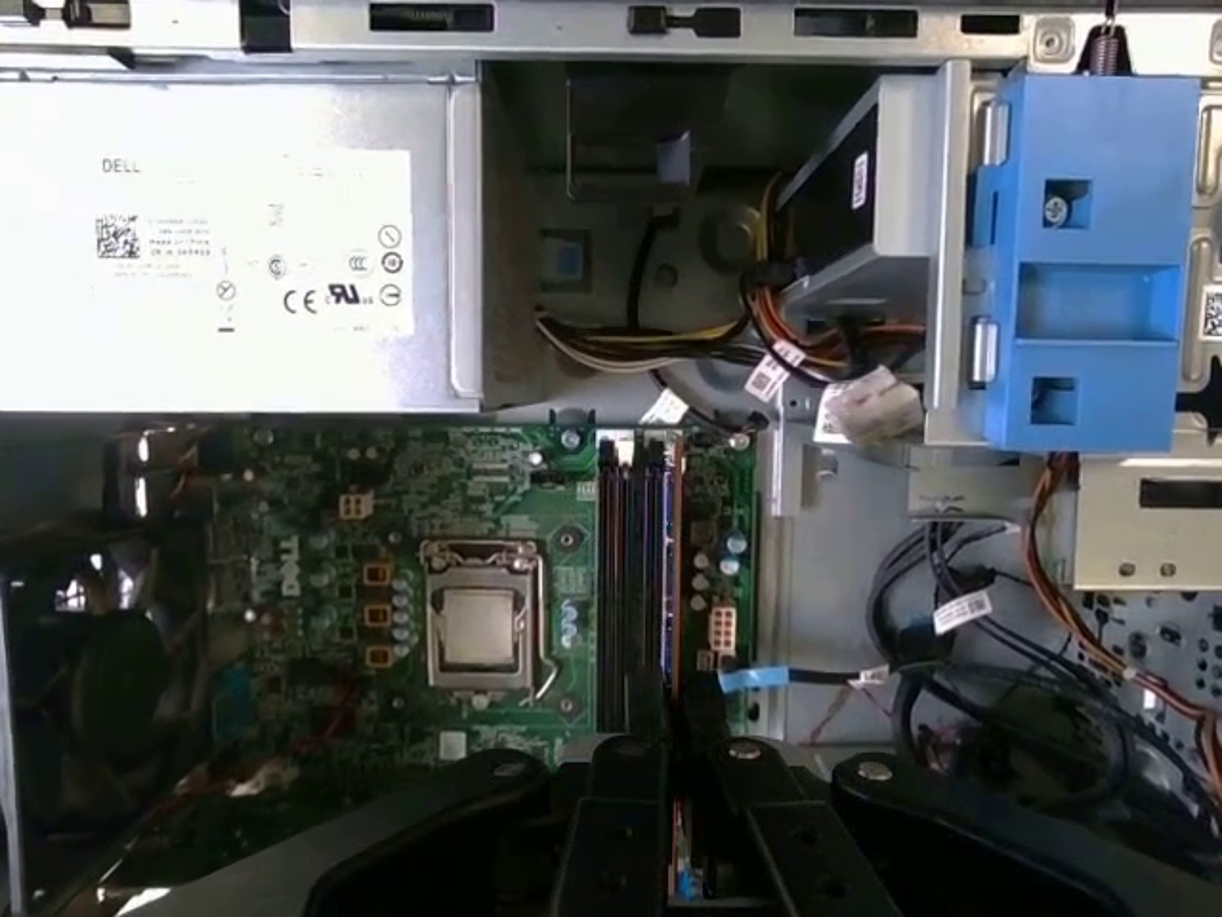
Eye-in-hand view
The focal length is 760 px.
distance from camera to the CPU socket: 32.6 cm
the CPU socket width across: 4.8 cm
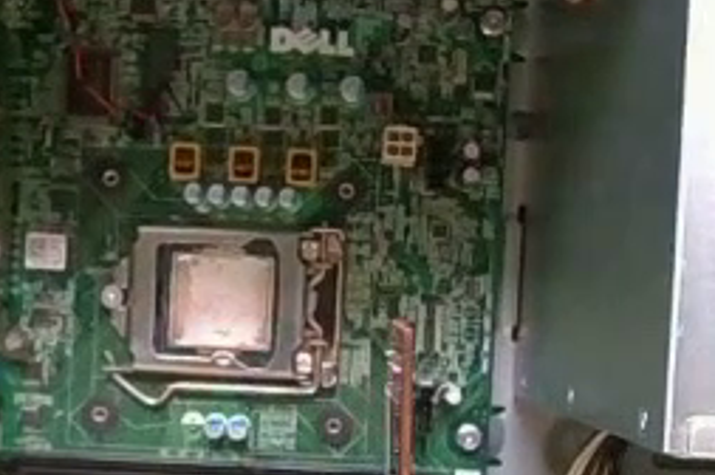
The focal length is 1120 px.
distance from camera to the green motherboard: 35.0 cm
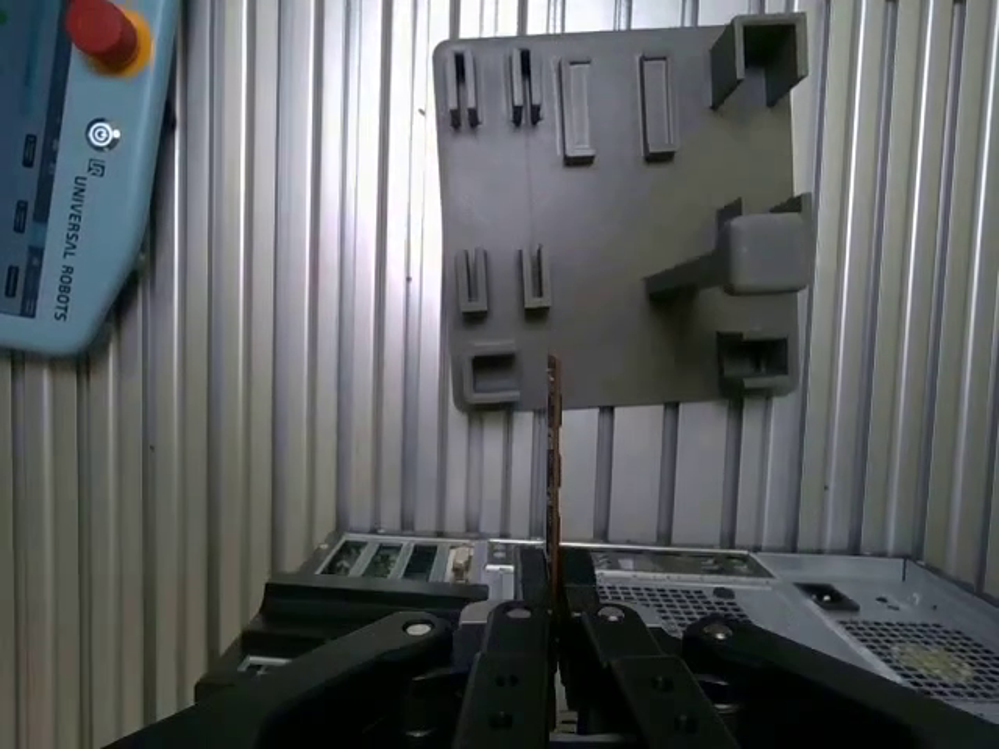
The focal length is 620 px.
distance from camera to the grey holder plate near 601,155: 35.6 cm
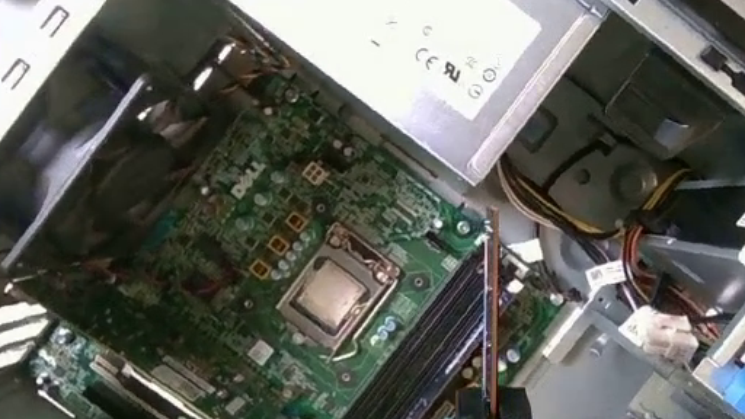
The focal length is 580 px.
distance from camera to the CPU socket: 35.0 cm
